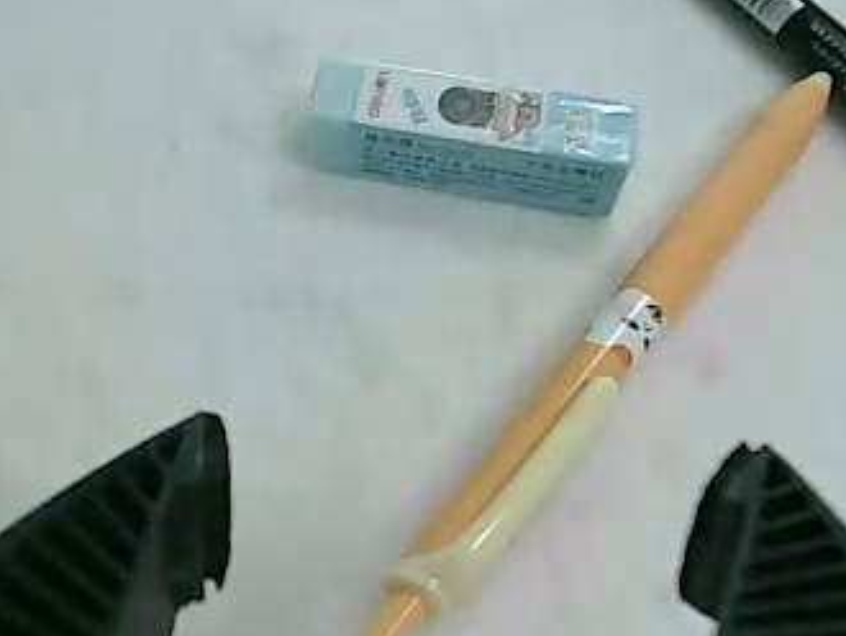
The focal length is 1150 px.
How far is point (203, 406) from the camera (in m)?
0.18
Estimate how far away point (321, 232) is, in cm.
20.1
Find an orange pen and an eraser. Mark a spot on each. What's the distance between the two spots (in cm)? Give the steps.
Orange pen: at (611, 355), depth ≈ 18.1 cm
Eraser: at (475, 134), depth ≈ 19.4 cm
Gap in the image plane ≈ 4.1 cm
Depth gap = 19.4 − 18.1 = 1.3 cm
Distance = √(gap in the image plane² + depth gap²) = √(4.1² + 1.3²) = 4.3 cm
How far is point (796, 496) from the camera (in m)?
0.12
